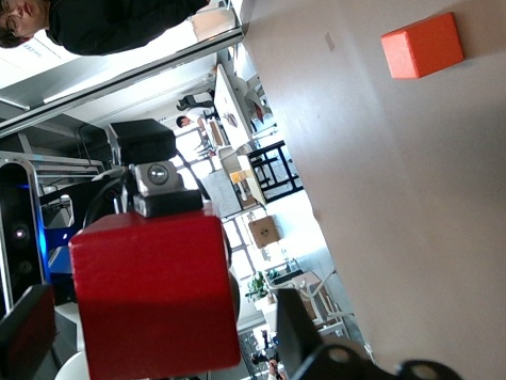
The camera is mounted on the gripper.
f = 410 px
- What lateral correction lines the TCP up with the block?
- 0.3 centimeters to the left
- depth from camera for the block
[A] 7.0 centimeters [B] 13.5 centimeters [C] 3.6 centimeters [D] 26.0 centimeters
- B
- need the TCP aimed at the block, camera frame up or down?
[A] down [B] up
- B
